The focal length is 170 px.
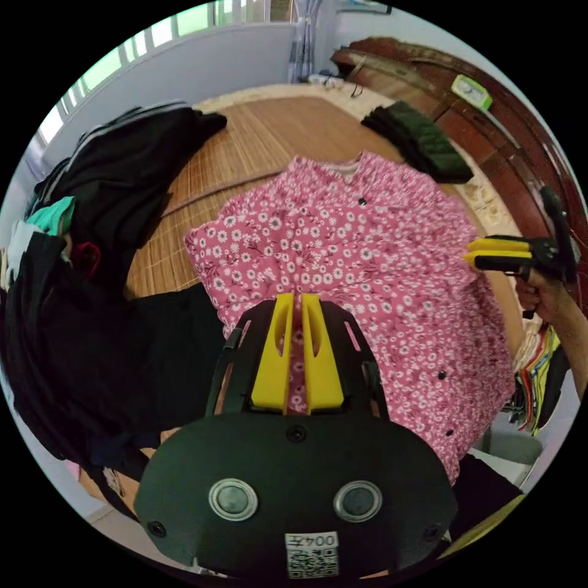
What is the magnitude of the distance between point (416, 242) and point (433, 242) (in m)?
0.044

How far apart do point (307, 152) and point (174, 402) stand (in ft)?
1.889

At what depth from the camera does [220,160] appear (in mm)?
321

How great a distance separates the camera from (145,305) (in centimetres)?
21.8

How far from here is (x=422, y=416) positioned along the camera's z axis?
0.192 meters

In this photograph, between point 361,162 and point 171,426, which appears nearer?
point 171,426

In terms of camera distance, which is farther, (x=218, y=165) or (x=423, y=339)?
(x=218, y=165)

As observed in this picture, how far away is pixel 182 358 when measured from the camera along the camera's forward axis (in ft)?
0.710

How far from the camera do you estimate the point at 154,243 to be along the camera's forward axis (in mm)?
269

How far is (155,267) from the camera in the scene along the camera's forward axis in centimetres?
25.9

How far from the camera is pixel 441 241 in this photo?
0.797 feet

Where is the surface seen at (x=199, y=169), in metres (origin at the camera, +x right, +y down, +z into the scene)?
(-0.237, -0.320, 0.315)

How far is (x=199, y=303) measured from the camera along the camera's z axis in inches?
9.31

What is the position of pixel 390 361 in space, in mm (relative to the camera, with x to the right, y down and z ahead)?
(135, 88, 215)

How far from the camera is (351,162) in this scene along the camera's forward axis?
325 mm

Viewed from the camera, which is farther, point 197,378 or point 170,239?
point 170,239

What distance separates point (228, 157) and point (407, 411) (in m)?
0.635

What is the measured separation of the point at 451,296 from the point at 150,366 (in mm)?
538

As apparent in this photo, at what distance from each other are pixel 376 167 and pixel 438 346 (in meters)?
0.372

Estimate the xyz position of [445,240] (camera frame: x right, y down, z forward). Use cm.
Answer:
(28.4, -11.1, 24.1)

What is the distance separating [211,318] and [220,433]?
21.3cm
